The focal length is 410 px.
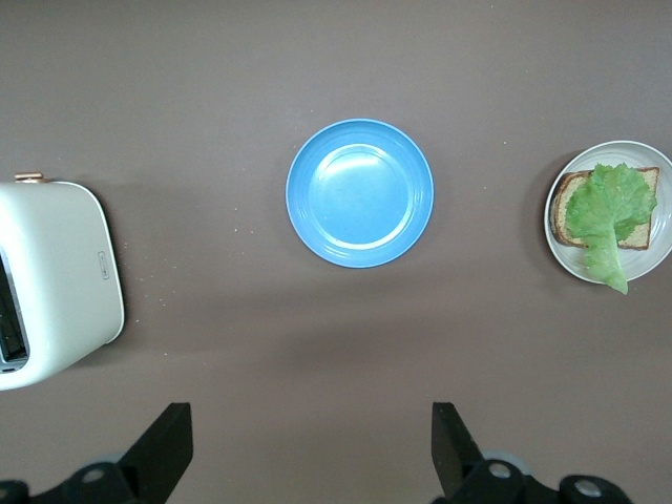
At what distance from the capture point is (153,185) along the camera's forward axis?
1.845ft

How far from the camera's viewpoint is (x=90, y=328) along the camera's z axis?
0.50 metres

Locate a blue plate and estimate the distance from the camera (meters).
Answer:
(359,193), 0.564 meters

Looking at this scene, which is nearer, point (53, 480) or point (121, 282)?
point (121, 282)

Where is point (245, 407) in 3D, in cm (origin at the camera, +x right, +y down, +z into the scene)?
(-14.3, 23.0, 61.5)

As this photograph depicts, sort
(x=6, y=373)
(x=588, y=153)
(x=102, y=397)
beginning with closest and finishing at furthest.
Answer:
(x=6, y=373) < (x=588, y=153) < (x=102, y=397)

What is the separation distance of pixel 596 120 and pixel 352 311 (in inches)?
17.12

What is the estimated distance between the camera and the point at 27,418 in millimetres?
611

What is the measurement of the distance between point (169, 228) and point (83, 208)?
106 mm

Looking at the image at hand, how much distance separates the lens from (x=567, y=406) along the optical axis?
62.4 cm

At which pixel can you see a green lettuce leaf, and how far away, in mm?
[606,211], 528 mm

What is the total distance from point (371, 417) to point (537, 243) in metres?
0.36

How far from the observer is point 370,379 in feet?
2.01

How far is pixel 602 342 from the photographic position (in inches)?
24.00

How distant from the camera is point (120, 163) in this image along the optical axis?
21.93 inches

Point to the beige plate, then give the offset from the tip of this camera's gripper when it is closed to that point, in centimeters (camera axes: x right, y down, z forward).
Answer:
[569, 259], offset (34.0, -5.7, 41.4)

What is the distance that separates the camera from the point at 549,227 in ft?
1.88

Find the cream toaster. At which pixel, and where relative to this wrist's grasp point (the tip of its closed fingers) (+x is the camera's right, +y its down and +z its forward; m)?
(51,279), offset (-0.302, -0.037, 0.273)

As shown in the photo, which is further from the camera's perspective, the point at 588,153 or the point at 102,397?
the point at 102,397

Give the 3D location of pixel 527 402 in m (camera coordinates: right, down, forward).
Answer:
(0.289, 0.225, 0.621)

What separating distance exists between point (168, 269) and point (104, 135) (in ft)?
0.66
